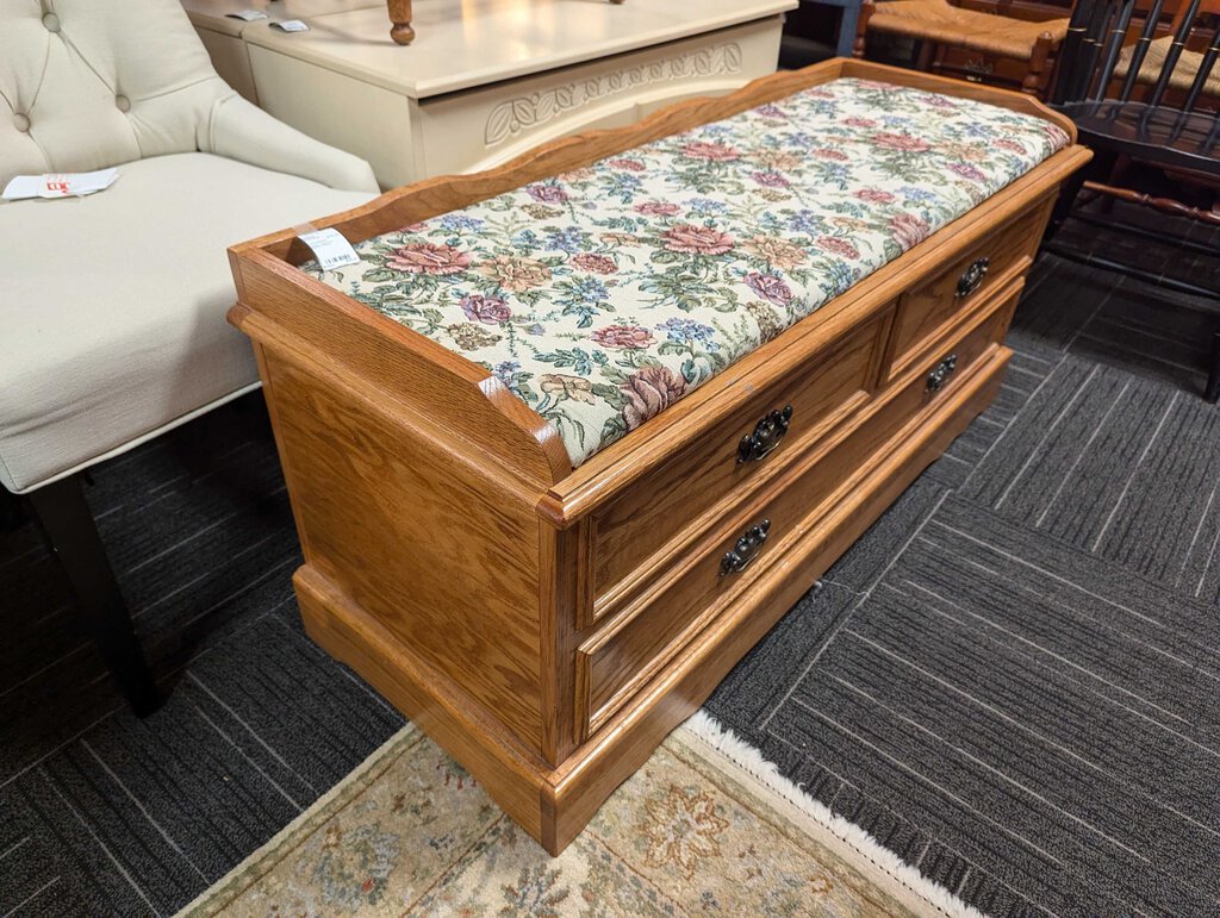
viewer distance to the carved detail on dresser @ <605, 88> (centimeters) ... 183.7
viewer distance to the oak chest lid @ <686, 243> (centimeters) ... 131.0
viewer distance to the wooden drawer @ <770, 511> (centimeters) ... 138.1
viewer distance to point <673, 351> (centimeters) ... 111.7
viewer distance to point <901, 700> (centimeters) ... 146.3
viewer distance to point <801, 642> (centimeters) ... 152.9
